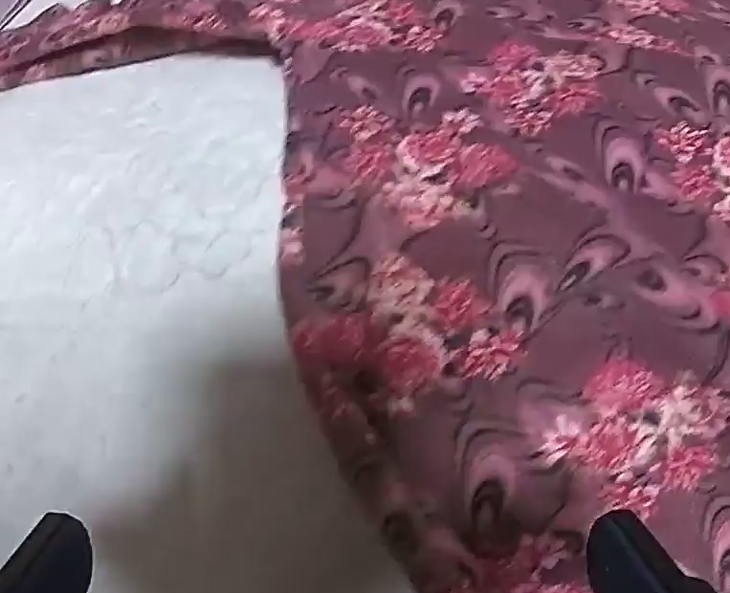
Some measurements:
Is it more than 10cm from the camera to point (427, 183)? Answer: yes
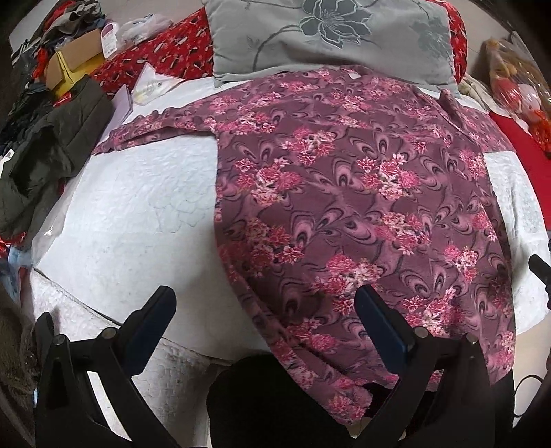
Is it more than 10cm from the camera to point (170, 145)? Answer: yes
